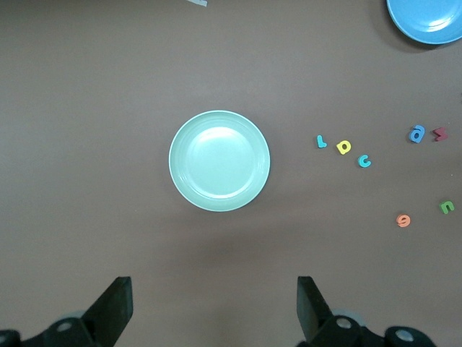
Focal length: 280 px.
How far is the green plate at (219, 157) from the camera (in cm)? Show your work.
Actual size ≈ 19.6 cm
Edge pixels: (219, 110), (219, 211)
Size in pixels = 211 − 110 = 101 px
Depth = focal length × actual size ÷ size in pixels = 280 × 19.6 ÷ 101 = 54.3 cm
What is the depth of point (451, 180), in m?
0.58
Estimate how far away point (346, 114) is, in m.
0.56
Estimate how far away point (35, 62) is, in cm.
54.4
